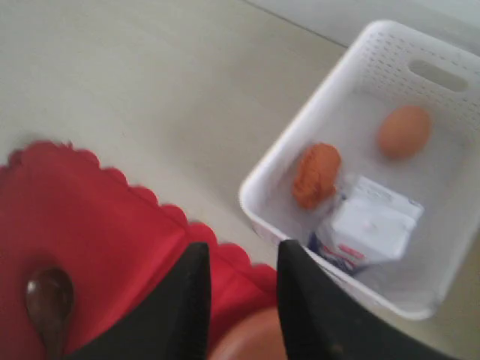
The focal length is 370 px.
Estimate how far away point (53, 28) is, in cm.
47.5
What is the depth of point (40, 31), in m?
0.47
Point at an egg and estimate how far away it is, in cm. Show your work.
Pixel: (405, 131)
Edge pixels: (387, 116), (421, 149)
Apparent size = √((421 - 387)² + (149 - 116)²) = 47 px
Physical size ≈ 4.3 cm
Depth = focal length · physical size / apparent size = 370 · 4.3 / 47 = 33.9 cm
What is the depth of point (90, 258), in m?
0.34
